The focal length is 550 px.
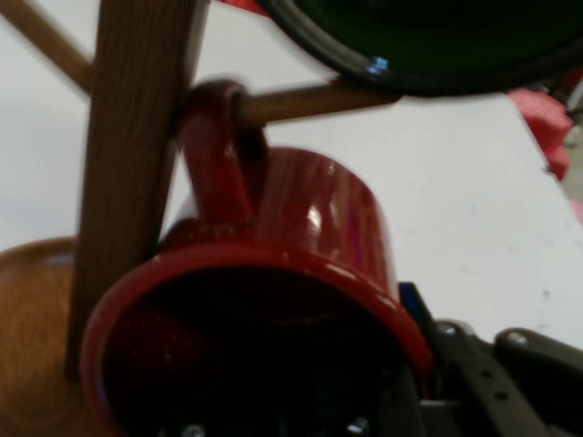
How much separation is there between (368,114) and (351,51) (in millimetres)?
470

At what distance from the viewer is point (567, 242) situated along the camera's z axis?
18.40 inches

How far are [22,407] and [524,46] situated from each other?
0.212 metres

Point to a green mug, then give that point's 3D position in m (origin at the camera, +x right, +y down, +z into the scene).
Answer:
[428,41], at (0.026, -0.034, 0.107)

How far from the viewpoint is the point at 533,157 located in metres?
0.590

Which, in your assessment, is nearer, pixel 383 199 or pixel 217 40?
pixel 383 199

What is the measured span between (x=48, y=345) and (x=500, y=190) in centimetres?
40.8

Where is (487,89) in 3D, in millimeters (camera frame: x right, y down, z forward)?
(37, -24, 104)

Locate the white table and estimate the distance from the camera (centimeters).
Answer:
[475, 200], 47.9 centimeters

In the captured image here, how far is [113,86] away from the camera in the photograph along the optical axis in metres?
0.148

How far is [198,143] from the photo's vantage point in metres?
0.147

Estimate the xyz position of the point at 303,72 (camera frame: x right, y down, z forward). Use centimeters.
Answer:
(1.3, -15.9, 60.1)

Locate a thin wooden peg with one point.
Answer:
(310, 98)

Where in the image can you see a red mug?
[301, 238]

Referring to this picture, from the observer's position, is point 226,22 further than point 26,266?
Yes

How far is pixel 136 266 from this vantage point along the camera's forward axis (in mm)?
185

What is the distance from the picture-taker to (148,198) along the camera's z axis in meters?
0.168

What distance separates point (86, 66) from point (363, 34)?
9.0 centimetres

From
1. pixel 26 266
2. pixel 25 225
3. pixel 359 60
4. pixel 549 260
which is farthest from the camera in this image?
pixel 549 260

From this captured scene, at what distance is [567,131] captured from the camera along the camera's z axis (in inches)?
33.38

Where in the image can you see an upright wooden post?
[132,154]

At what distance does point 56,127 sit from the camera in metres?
0.388
